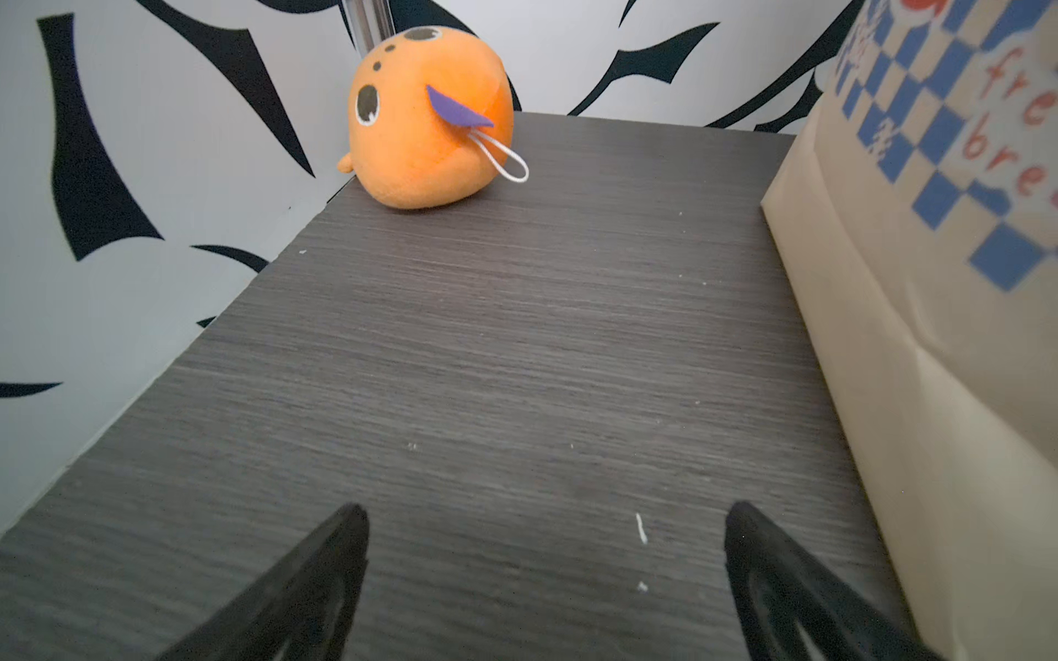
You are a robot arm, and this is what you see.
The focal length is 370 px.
Operator: Please work out how wide the orange plush toy is. Tell me briefly.
Robot: My estimate is 10.7cm.
Operator: Compute the depth of the orange plush toy in camera coordinates. Tell me briefly.
Robot: Around 21.4cm.
